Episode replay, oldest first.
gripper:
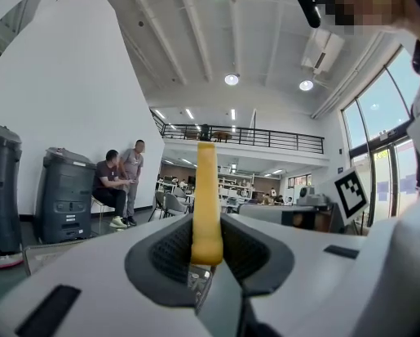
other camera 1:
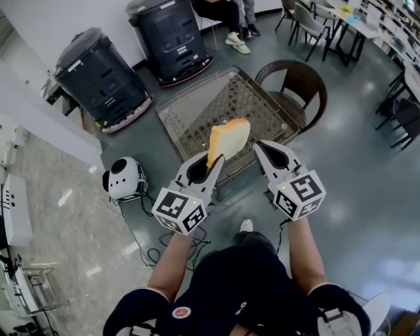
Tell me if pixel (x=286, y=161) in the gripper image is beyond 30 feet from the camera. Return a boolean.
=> False
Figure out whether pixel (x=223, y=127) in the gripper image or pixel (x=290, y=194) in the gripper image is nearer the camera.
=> pixel (x=223, y=127) in the gripper image
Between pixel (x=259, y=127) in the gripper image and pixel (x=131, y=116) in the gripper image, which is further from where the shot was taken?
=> pixel (x=259, y=127) in the gripper image
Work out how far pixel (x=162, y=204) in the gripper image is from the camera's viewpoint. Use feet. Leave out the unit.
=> 7.8
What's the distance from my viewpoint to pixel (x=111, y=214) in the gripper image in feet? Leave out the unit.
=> 6.3
